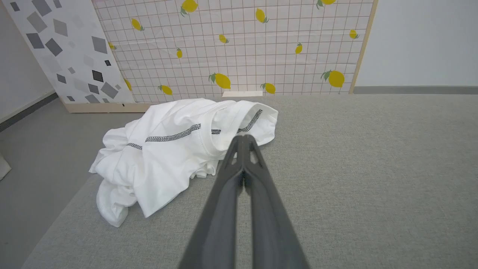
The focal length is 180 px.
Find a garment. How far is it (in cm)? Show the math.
Pixel: (168, 148)
Edges: (98, 192), (246, 100)
Span in pixels = √((246 − 98)² + (192 − 100)²) = 174 px
True span ≈ 25.0 cm
Depth = focal length × true span / span in pixels = 180 × 25.0 / 174 = 25.9 cm
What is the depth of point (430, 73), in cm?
101.5
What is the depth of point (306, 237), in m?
0.199
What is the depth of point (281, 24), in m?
0.801
